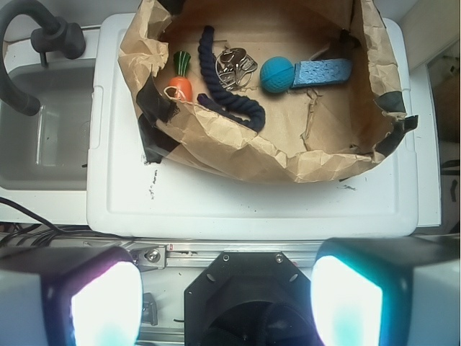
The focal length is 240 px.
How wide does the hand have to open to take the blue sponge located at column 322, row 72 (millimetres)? 28 mm wide.
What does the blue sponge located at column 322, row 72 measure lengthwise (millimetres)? 68 mm or so.
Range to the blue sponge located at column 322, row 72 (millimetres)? That's 271 mm.
